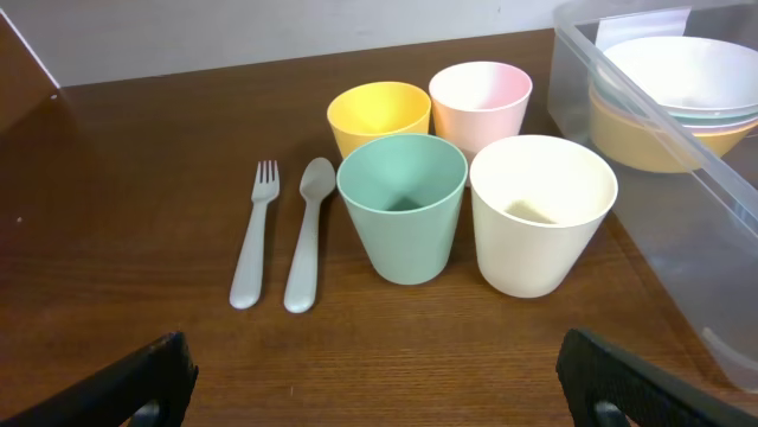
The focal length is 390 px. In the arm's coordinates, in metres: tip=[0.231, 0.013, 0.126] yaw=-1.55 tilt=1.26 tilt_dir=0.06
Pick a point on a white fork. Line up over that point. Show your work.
White fork: pixel (249, 274)
Going straight down, the gripper lands: below the picture
Error right in the picture ≈ -0.115 m
Error up in the picture ≈ 0.130 m
Picture right, in the arm's axes = (cos(yaw), sin(yaw)) = (cos(-1.55), sin(-1.55)) = (0.021, -1.000)
Picture up, in the arm's axes = (-sin(yaw), cos(yaw)) = (1.000, 0.021)
Move = error right × picture right + error up × picture up = -0.115 × (0.021, -1.000) + 0.130 × (1.000, 0.021) = (0.128, 0.118) m
Goal = tip + move = (0.231, 0.013) + (0.128, 0.118) = (0.359, 0.131) m
Distance to move = √(0.128² + 0.118²) = 0.174 m
Lined up already (within 0.02 m)? 0.174 ≥ 0.02, so no
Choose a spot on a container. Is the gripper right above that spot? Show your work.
Container: pixel (685, 209)
Going straight down, the gripper lands: below the picture
Error right in the picture ≈ 0.161 m
Error up in the picture ≈ 0.111 m
Picture right, in the arm's axes = (cos(yaw), sin(yaw)) = (cos(-1.55), sin(-1.55)) = (0.021, -1.000)
Picture up, in the arm's axes = (-sin(yaw), cos(yaw)) = (1.000, 0.021)
Move = error right × picture right + error up × picture up = 0.161 × (0.021, -1.000) + 0.111 × (1.000, 0.021) = (0.114, -0.159) m
Goal = tip + move = (0.231, 0.013) + (0.114, -0.159) = (0.345, -0.146) m
Distance to move = √(0.114² + (-0.159)²) = 0.196 m
Lined up (within 0.02 m)? 0.196 ≥ 0.02, so no
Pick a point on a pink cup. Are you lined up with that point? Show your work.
Pink cup: pixel (480, 90)
Going straight down, the gripper lands: below the picture
Error right in the picture ≈ 0.074 m
Error up in the picture ≈ 0.260 m
Picture right, in the arm's axes = (cos(yaw), sin(yaw)) = (cos(-1.55), sin(-1.55)) = (0.021, -1.000)
Picture up, in the arm's axes = (-sin(yaw), cos(yaw)) = (1.000, 0.021)
Move = error right × picture right + error up × picture up = 0.074 × (0.021, -1.000) + 0.260 × (1.000, 0.021) = (0.262, -0.069) m
Goal = tip + move = (0.231, 0.013) + (0.262, -0.069) = (0.493, -0.056) m
Distance to move = √(0.262² + (-0.069)²) = 0.271 m
Lined up (within 0.02 m)? 0.271 ≥ 0.02, so no
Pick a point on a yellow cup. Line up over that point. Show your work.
Yellow cup: pixel (383, 108)
Going straight down, the gripper lands: below the picture
Error right in the picture ≈ -0.008 m
Error up in the picture ≈ 0.246 m
Picture right, in the arm's axes = (cos(yaw), sin(yaw)) = (cos(-1.55), sin(-1.55)) = (0.021, -1.000)
Picture up, in the arm's axes = (-sin(yaw), cos(yaw)) = (1.000, 0.021)
Move = error right × picture right + error up × picture up = -0.008 × (0.021, -1.000) + 0.246 × (1.000, 0.021) = (0.246, 0.013) m
Goal = tip + move = (0.231, 0.013) + (0.246, 0.013) = (0.477, 0.026) m
Distance to move = √(0.246² + 0.013²) = 0.246 m
Lined up already (within 0.02 m)? 0.246 ≥ 0.02, so no
